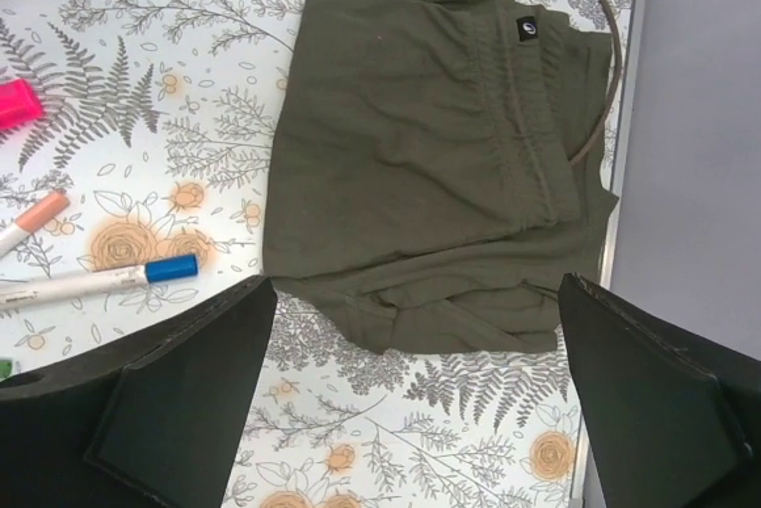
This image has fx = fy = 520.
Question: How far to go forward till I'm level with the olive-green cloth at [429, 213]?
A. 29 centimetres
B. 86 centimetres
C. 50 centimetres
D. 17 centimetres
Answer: D. 17 centimetres

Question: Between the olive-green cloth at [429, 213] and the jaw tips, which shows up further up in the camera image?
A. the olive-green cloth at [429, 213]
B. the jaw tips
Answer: A. the olive-green cloth at [429, 213]

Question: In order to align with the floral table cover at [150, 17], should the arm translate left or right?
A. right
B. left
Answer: B. left

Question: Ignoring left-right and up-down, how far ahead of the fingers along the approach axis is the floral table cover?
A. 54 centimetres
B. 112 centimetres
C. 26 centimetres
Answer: C. 26 centimetres

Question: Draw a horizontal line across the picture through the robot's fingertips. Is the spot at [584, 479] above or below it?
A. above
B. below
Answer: B. below

